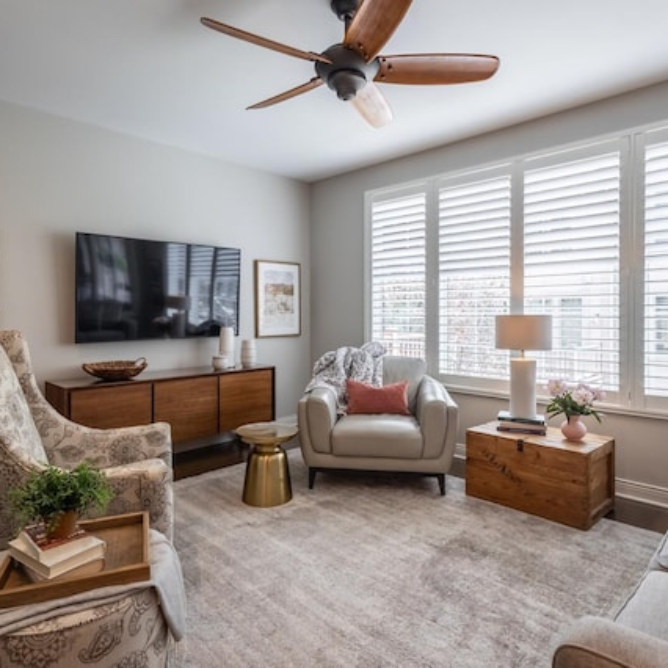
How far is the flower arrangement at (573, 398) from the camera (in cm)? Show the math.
Endpoints: (545, 413), (601, 413)
Physical span ≈ 33.9 cm
Span in the image = 601 − 545 = 56 px
Focal length ≈ 460 px
Distance from the camera = focal length × physical span / span in the image = 460 × 33.9 / 56 = 278.5 cm
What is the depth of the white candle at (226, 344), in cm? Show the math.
Endpoints: (227, 326), (227, 361)
Physical span ≈ 31.0 cm
Span in the image = 361 − 326 = 35 px
Distance from the camera = focal length × physical span / span in the image = 460 × 31.0 / 35 = 407.4 cm
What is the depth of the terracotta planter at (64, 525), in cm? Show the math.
Endpoints: (46, 535), (78, 517)
Physical span ≈ 10.4 cm
Span in the image = √((78 − 46)² + (535 − 517)²) = 37 px
Distance from the camera = focal length × physical span / span in the image = 460 × 10.4 / 37 = 129.3 cm
